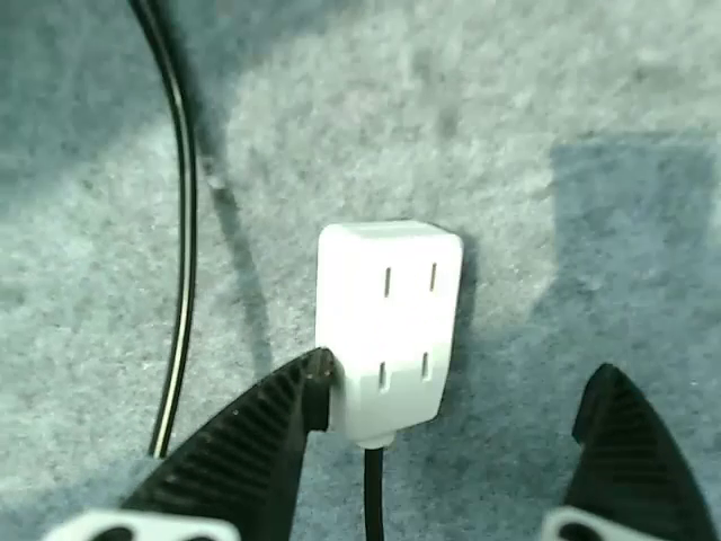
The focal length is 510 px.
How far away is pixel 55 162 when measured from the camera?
0.12m

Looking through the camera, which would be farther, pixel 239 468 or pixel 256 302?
pixel 256 302

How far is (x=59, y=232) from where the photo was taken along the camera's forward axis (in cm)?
13.0

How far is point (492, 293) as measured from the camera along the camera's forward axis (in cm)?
13.6

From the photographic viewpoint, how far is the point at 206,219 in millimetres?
128

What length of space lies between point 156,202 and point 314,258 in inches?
1.63

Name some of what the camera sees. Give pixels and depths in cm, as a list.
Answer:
- outlet socket (389, 327): 11.4 cm

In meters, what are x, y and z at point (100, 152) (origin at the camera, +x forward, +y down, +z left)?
(0.121, -0.028, 0.065)

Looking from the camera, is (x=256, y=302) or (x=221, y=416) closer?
(x=221, y=416)

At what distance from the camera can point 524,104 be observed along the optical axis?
115mm

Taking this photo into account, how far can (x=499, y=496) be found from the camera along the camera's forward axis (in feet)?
0.55

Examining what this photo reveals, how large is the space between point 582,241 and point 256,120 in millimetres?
85

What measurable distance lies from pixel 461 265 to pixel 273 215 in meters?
0.05

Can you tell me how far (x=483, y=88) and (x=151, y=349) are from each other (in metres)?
0.11

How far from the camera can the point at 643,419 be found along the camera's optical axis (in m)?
0.10

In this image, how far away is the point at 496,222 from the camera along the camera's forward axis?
0.13 meters

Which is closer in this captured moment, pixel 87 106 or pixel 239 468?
pixel 239 468

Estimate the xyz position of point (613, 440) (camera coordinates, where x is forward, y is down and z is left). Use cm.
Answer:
(9.2, 3.1, -4.3)
